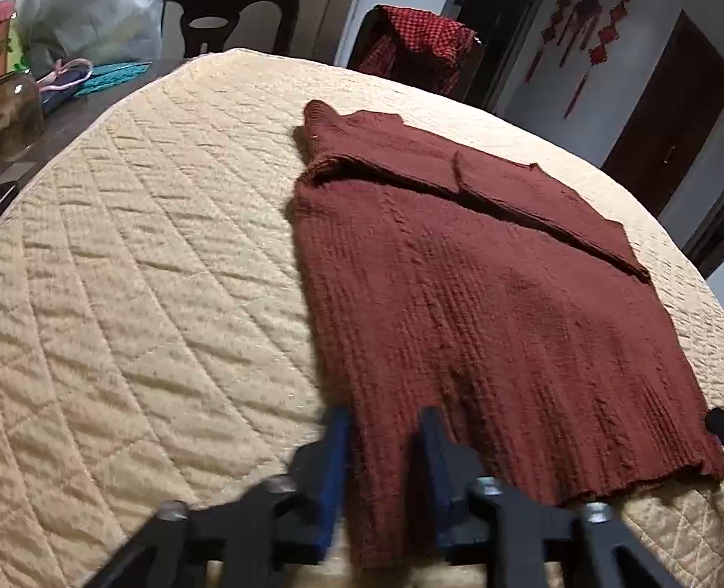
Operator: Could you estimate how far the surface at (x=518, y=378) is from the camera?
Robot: About 14.3cm
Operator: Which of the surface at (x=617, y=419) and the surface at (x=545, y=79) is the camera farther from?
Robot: The surface at (x=545, y=79)
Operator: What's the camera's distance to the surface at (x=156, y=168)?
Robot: About 21.6cm
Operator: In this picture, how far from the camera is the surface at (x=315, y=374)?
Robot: About 13.6cm
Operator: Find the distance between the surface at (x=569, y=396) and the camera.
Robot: About 14.4cm
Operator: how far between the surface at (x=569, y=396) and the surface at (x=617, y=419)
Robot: About 3.6cm
